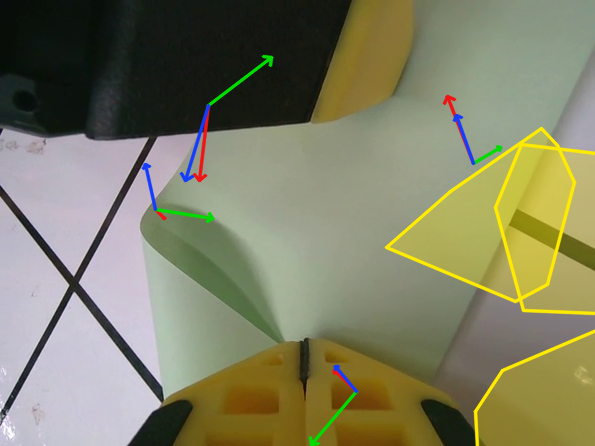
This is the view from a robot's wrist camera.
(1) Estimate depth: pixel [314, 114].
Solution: 6.5 centimetres
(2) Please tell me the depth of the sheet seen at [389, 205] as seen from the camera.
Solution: 9.3 centimetres
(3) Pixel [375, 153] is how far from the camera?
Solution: 9.6 centimetres
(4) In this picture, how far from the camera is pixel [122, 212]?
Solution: 13.6 centimetres
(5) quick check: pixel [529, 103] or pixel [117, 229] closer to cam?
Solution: pixel [529, 103]
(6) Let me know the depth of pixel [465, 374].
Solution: 8.1 centimetres
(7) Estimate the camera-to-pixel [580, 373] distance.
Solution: 7.2 centimetres
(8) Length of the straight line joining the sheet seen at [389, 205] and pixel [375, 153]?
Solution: 1.5 centimetres
